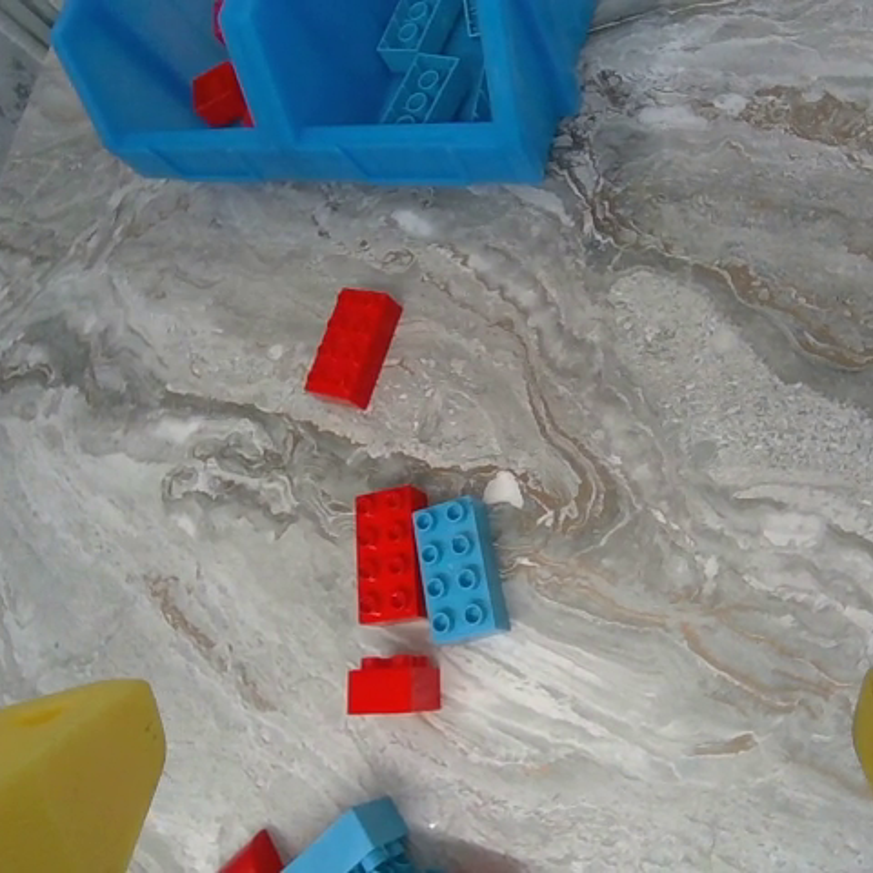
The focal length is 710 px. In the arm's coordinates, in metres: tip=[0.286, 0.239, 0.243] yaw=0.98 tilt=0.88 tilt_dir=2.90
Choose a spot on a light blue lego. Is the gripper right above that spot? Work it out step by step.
Light blue lego: at (419, 28)
Spot straight below the gripper: (719, 706)
Error right in the image ≈ -0.125 m
Error up in the image ≈ 0.393 m
Image right, in the arm's axes = (cos(yaw), sin(yaw)) = (cos(0.98), sin(0.98)) = (0.557, 0.830)
Image up, in the arm's axes = (-sin(yaw), cos(yaw)) = (-0.830, 0.557)
Move = error right * image right + error up * image up = -0.125 * (0.557, 0.830) + 0.393 * (-0.830, 0.557) = (-0.396, 0.115) m
New position = tip + move = (0.286, 0.239) + (-0.396, 0.115) = (-0.110, 0.354) m
Length of the move = sqrt((-0.396)^2 + 0.115^2) = 0.412 m
Lined up (within 0.02 m)? 0.412 >= 0.02, so no
